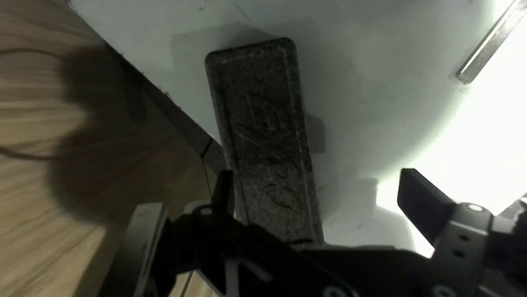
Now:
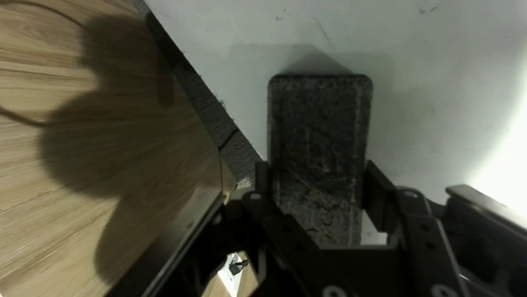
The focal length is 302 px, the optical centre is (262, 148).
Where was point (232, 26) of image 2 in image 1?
[162, 21]
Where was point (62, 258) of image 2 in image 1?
[54, 279]
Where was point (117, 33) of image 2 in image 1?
[78, 59]
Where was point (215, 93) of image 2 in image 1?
[159, 85]
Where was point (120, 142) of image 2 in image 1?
[96, 163]
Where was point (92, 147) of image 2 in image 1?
[69, 171]
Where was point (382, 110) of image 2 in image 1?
[310, 73]
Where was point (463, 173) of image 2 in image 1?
[391, 116]
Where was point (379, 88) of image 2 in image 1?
[303, 54]
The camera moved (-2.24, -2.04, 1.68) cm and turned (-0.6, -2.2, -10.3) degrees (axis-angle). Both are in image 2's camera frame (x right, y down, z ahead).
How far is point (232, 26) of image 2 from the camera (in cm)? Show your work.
In image 1: (162, 21)
Lens distortion: small
Corrected for the turn = (162, 21) rotated by (0.6, 2.2, 10.3) degrees = (199, 4)
Disparity in x = 199 − 232 = -33 px
Pixels from centre = 199 − 262 = -63 px
Depth = (focal length × move right − pixels from centre × move ahead) ÷ disparity = (302 × (-2.24) − (-63) × 1.68) ÷ (-33) = (-676.48 − (-105.84)) ÷ (-33) = -570.64 ÷ (-33) = 17.3 cm
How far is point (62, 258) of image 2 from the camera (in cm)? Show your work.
In image 1: (54, 279)
Lens distortion: small
Corrected for the turn = (54, 279) rotated by (0.6, 2.2, 10.3) degrees = (52, 235)
Disparity in y = 235 − 258 = -23 px
Pixels from centre = 235 − 148 = 87 px
Depth = (focal length × move down − pixels from centre × move ahead) ÷ disparity = (302 × (-2.04) − 87 × 1.68) ÷ (-23) = (-616.08 − 146.16) ÷ (-23) = -762.24 ÷ (-23) = 33.1 cm
